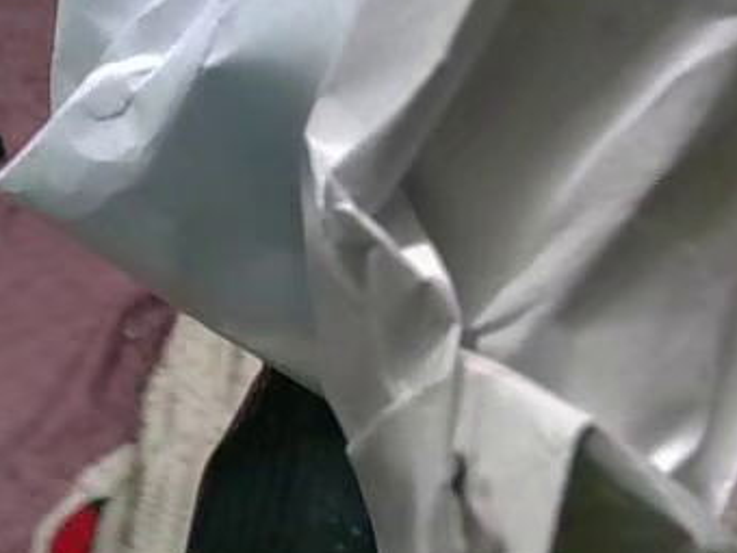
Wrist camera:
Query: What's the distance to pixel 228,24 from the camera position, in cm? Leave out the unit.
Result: 7.0
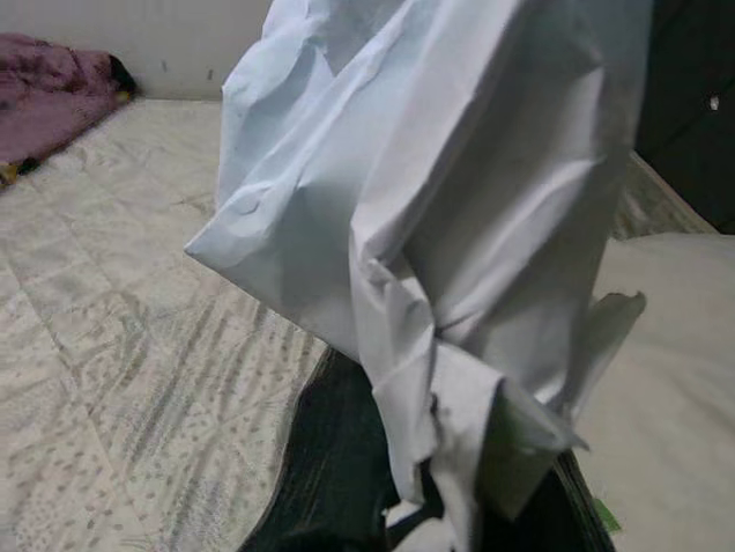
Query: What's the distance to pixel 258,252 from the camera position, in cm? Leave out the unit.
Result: 7.1
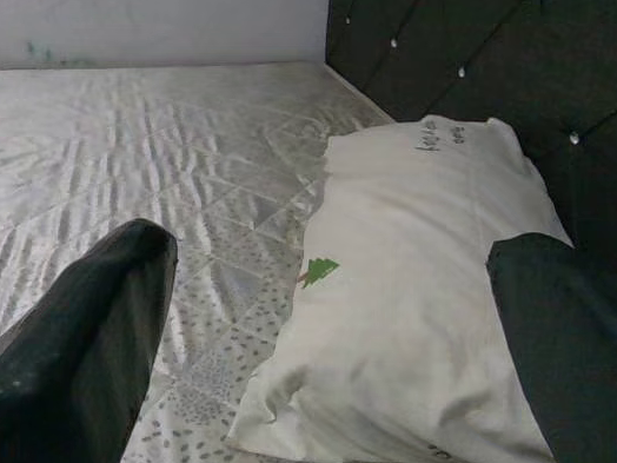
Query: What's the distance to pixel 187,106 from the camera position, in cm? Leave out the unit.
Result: 112.1
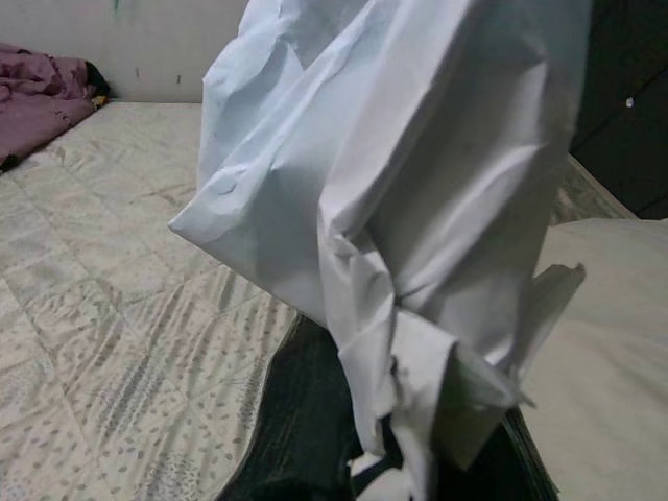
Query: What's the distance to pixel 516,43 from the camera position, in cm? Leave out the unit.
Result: 6.1
